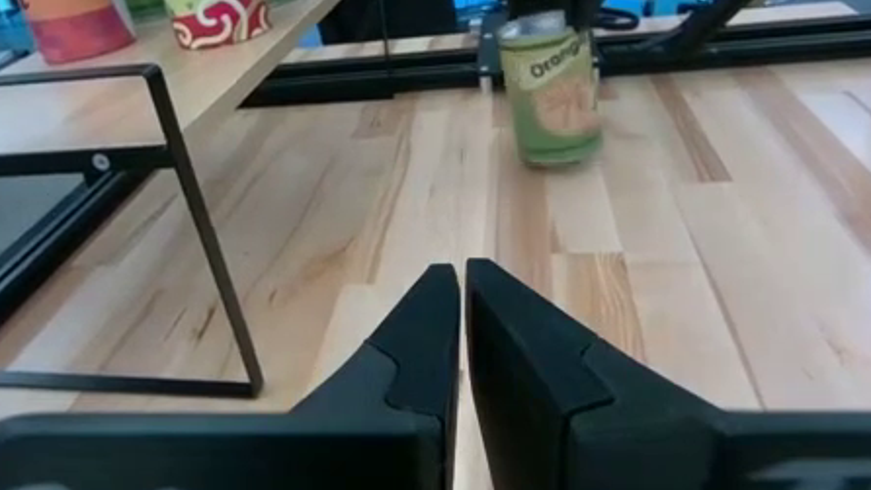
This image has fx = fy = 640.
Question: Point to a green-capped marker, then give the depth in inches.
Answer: Can't see any green-capped marker

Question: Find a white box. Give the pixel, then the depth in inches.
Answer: Can't see any white box

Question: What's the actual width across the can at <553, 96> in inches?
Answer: 2.7 in

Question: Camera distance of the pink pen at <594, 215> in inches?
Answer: Pink pen not visible

